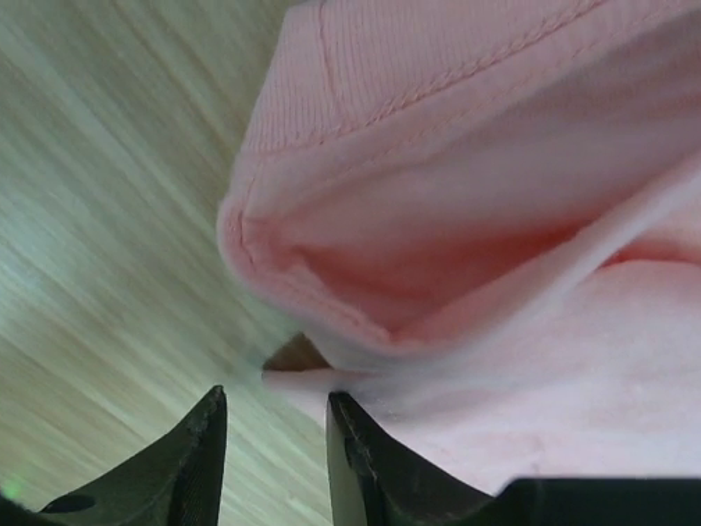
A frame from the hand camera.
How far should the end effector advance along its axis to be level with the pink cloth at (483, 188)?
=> 0.009 meters
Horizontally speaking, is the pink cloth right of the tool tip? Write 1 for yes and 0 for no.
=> 1
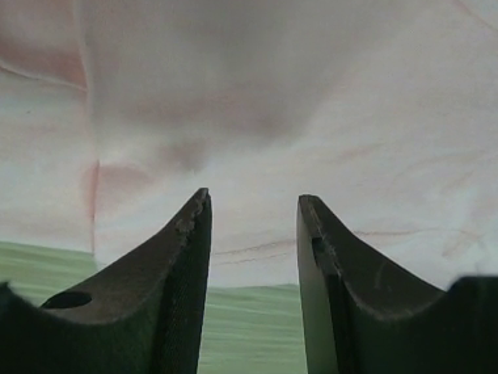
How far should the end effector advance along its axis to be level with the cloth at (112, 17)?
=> 0.015 meters
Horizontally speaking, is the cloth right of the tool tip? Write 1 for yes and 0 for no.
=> 0
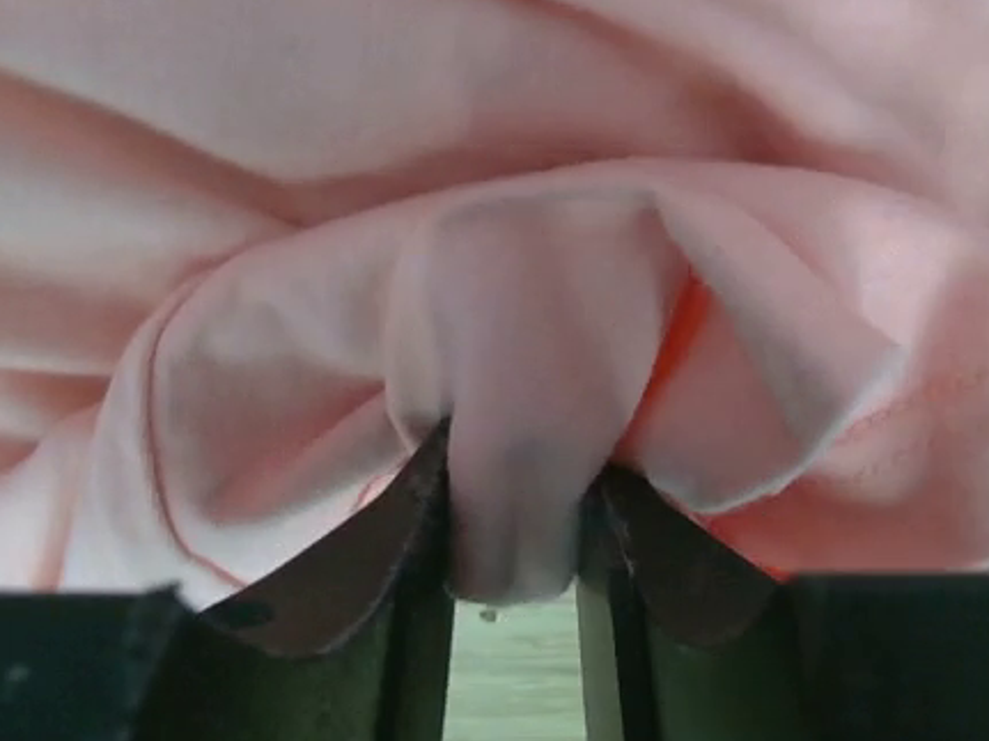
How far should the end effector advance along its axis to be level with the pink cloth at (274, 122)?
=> 0.022 meters
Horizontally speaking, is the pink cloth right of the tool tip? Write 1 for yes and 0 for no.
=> 0
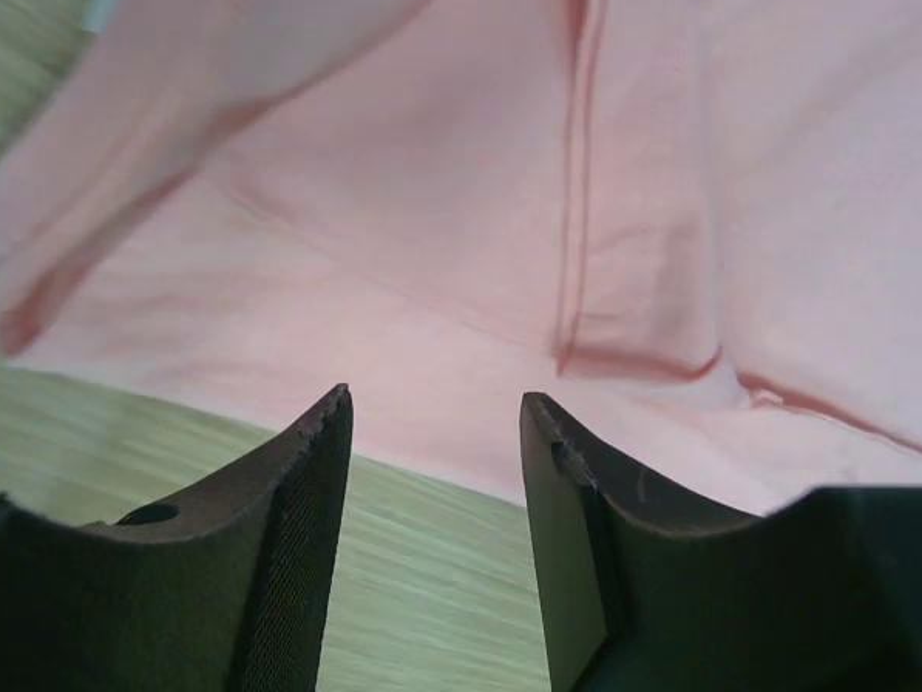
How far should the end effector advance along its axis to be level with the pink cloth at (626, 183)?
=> 0.094 meters
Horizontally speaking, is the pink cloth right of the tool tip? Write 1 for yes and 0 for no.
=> 1
